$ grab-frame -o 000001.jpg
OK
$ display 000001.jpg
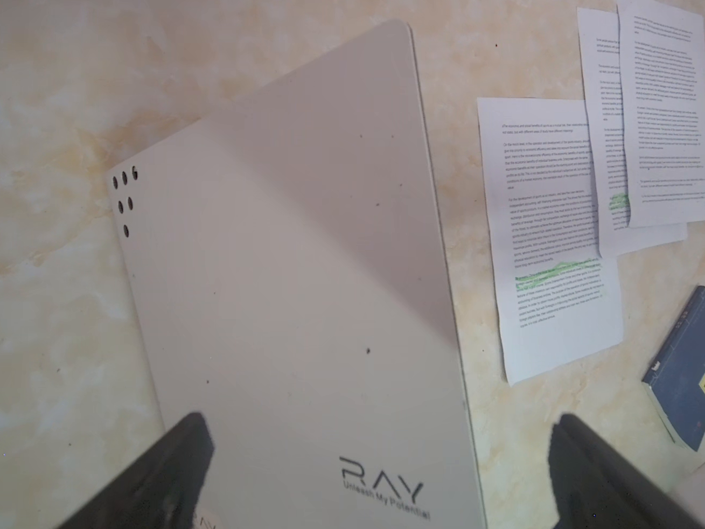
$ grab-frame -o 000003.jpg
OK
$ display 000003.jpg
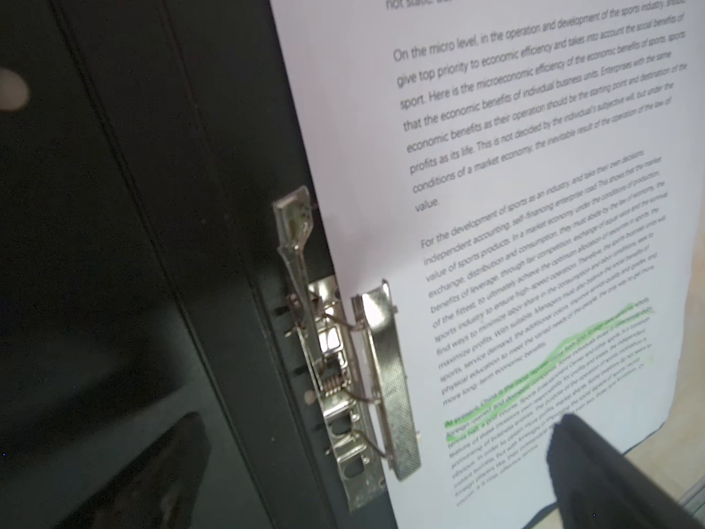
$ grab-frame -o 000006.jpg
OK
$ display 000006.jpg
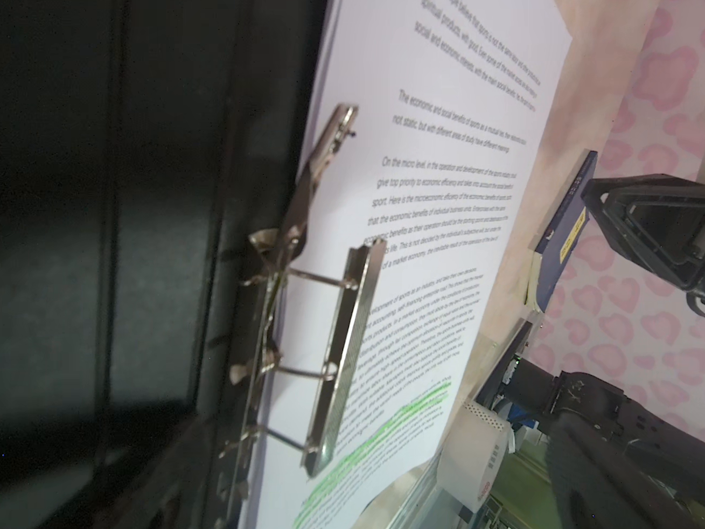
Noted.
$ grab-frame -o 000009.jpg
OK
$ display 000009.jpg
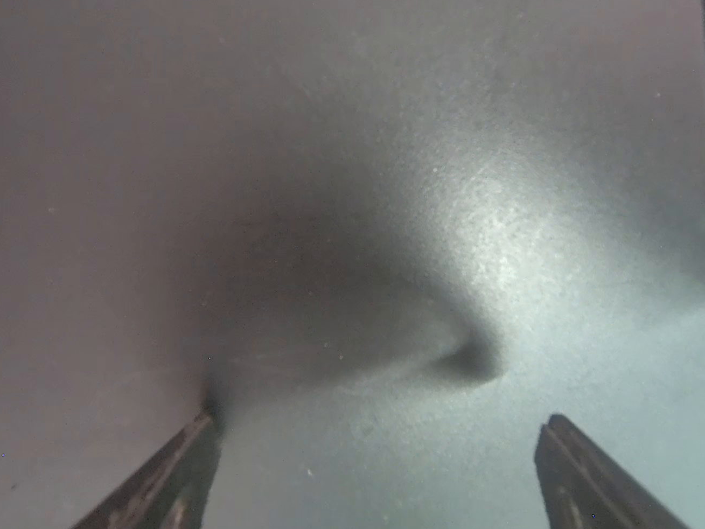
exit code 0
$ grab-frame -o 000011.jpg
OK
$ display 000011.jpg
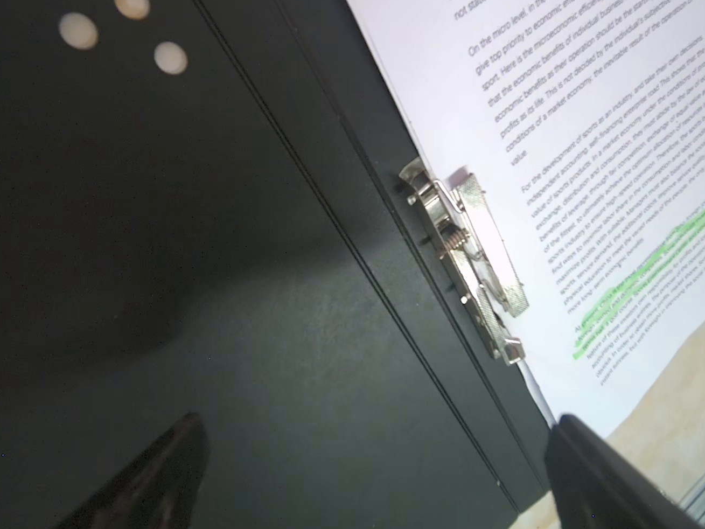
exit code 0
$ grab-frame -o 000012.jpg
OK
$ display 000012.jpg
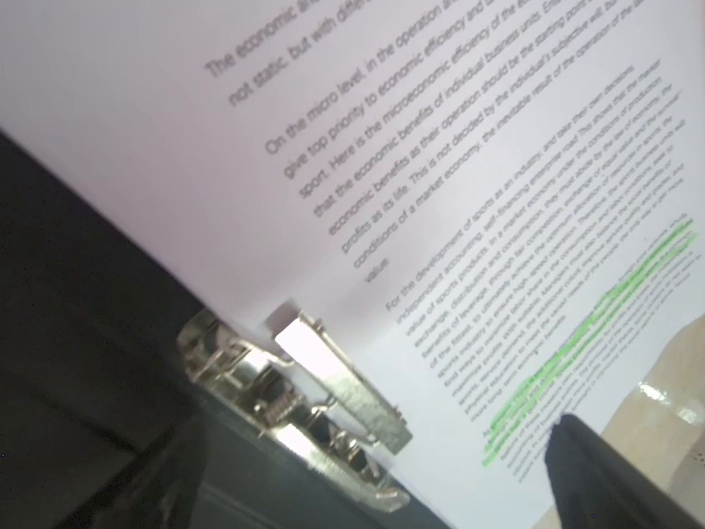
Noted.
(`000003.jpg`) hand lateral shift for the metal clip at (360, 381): Left: 0.5 centimeters
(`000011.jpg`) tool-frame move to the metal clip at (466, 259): Right: 3.8 centimeters / up: 1.1 centimeters / forward: 6.5 centimeters
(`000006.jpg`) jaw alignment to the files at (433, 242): Right: 2.8 centimeters / up: 0.6 centimeters
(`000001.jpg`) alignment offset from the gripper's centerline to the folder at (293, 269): Left: 3.3 centimeters / up: 0.8 centimeters
